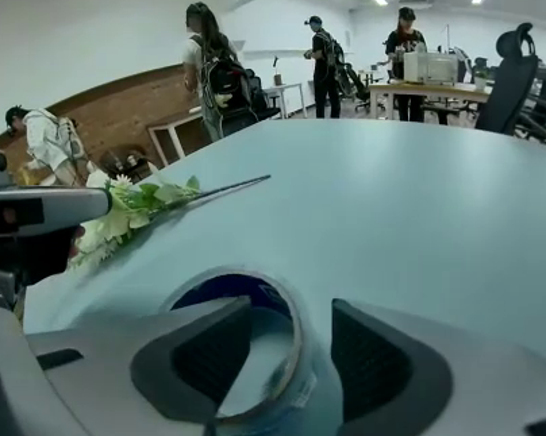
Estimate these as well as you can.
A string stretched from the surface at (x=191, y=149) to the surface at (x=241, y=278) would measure 3.194 meters.
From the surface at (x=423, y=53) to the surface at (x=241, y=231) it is 1.940 meters.
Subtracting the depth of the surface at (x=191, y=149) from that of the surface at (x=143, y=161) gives -0.635 meters.
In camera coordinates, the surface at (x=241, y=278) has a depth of 0.125 meters.
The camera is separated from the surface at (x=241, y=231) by 0.229 meters.
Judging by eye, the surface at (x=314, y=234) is 0.202 meters from the camera.
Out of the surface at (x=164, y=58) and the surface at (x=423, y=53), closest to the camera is the surface at (x=423, y=53).
